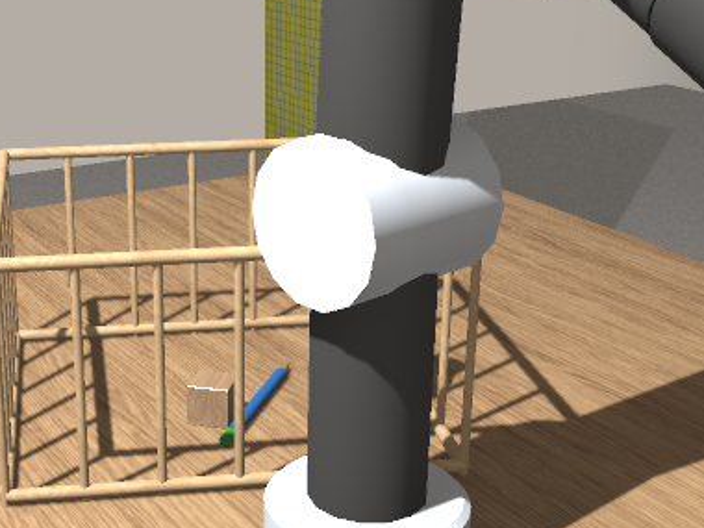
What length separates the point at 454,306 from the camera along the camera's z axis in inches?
42.42

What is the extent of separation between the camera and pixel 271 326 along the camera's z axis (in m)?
1.014

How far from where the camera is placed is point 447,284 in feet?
2.665

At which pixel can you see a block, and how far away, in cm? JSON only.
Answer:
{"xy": [212, 399], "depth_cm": 84.2}

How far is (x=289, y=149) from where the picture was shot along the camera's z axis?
61.8 cm

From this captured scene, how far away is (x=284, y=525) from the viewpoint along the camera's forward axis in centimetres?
67.5

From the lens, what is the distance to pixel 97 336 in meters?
0.983

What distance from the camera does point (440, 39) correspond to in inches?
23.49
